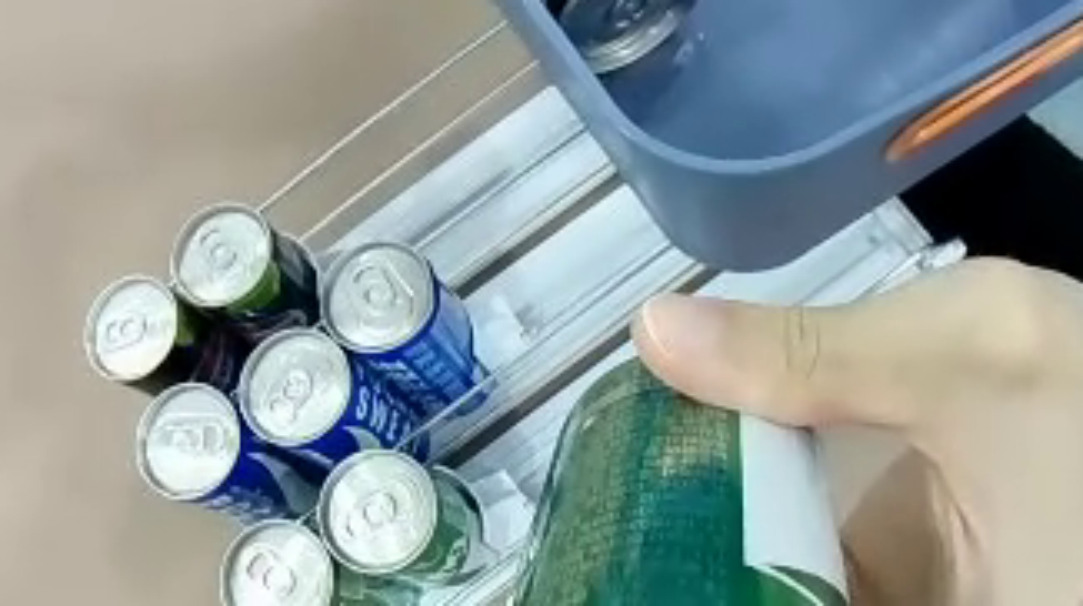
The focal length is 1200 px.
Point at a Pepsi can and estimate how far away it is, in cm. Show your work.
Pixel: (391, 307)
Endpoints: (368, 359), (449, 291)
Span in the image = sqrt((449 - 368)^2 + (359 - 291)^2) = 106 px
Actual span ≈ 4.6 cm
Distance = focal length * actual span / span in the image = 1200 * 4.6 / 106 = 52.1 cm
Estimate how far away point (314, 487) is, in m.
0.584
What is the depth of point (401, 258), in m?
0.510
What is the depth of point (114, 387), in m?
0.666
